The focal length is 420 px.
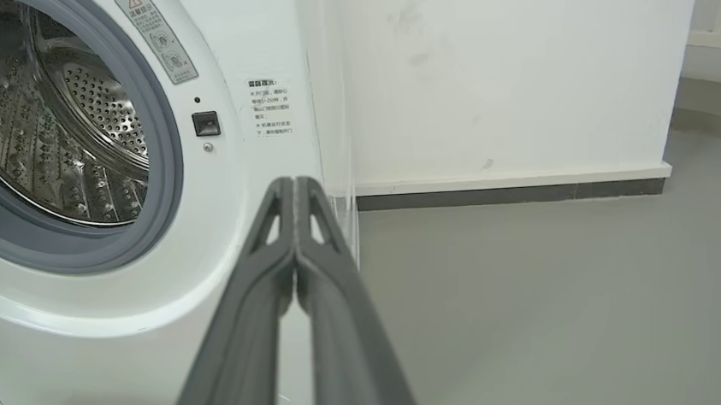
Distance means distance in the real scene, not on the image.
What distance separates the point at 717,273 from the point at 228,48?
938 mm

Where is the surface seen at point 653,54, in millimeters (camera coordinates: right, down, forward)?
(580, -298, 903)

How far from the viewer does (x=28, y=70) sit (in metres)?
0.654

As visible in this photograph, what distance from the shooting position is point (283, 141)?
340 millimetres

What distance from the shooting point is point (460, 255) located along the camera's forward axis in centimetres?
93.8

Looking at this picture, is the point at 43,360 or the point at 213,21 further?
the point at 43,360

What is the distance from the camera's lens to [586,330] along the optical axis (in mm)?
759

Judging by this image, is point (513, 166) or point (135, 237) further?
point (513, 166)

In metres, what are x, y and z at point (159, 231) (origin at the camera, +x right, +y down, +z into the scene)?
(-0.209, 0.031, 0.414)

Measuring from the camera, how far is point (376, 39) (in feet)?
2.916

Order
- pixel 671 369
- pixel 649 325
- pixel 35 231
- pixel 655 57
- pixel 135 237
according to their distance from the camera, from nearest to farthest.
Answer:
pixel 135 237, pixel 35 231, pixel 671 369, pixel 649 325, pixel 655 57

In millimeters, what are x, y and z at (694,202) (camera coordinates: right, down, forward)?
(724, -4, 1028)

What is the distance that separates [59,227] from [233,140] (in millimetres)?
329

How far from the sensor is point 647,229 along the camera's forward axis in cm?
96.6

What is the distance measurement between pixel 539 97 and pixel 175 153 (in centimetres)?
81.5

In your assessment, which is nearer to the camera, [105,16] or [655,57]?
[105,16]

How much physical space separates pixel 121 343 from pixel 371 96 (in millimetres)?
701

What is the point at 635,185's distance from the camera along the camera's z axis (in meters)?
1.048

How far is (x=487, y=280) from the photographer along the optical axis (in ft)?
2.860

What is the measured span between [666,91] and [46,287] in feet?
3.817

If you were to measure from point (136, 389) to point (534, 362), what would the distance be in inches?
23.00

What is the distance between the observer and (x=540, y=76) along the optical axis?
925mm

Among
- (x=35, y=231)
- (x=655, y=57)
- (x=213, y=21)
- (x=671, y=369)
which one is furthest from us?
(x=655, y=57)
